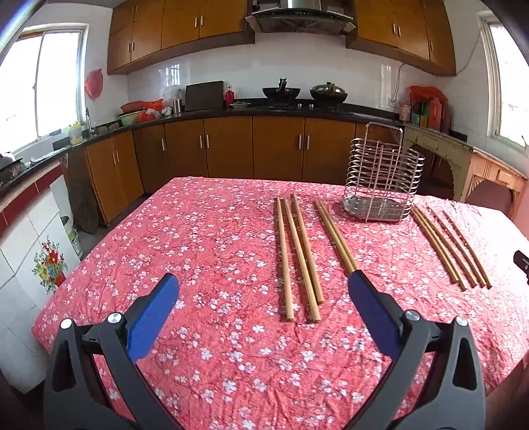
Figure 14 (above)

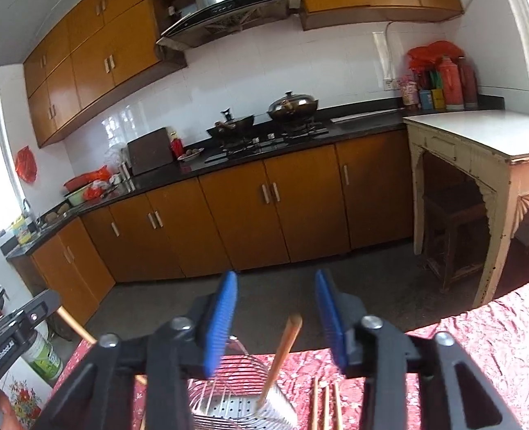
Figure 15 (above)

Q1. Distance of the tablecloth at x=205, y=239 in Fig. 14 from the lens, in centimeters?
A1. 29.6 centimeters

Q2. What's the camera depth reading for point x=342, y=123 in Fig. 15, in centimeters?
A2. 142.5 centimeters

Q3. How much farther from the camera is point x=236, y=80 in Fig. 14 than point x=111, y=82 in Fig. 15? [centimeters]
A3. 34.7 centimeters

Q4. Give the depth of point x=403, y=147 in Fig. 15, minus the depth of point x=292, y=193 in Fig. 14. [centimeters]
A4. 72.2 centimeters

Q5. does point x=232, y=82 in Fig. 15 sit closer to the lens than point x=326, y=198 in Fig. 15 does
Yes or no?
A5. no

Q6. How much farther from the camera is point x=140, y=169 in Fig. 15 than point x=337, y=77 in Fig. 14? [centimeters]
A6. 36.6 centimeters

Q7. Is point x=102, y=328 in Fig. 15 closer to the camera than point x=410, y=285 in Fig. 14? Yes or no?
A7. no

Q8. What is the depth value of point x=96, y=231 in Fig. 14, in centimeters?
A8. 132.2 centimeters

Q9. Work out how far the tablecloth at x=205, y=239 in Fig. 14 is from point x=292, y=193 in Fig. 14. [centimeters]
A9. 21.2 centimeters

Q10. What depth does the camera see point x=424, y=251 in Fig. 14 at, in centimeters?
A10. 25.6 centimeters

